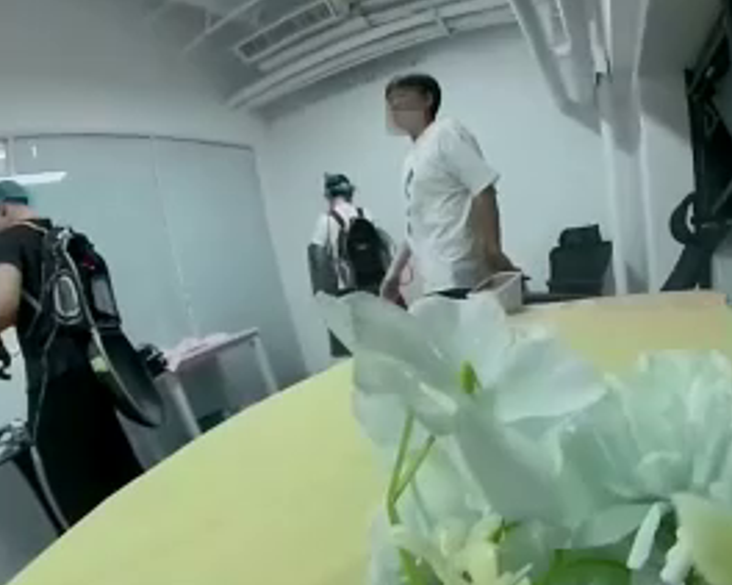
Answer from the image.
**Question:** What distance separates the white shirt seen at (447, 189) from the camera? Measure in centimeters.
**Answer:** Roughly 168.2 cm from the viewpoint.

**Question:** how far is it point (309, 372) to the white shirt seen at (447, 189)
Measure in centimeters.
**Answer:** 286.4 cm or so.

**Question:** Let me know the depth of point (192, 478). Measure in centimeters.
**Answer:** 43.8 cm.

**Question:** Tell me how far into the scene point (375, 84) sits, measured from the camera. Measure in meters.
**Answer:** Depth: 3.668 m.

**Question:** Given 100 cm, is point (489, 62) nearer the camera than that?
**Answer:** No

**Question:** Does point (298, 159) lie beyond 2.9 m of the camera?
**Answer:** Yes

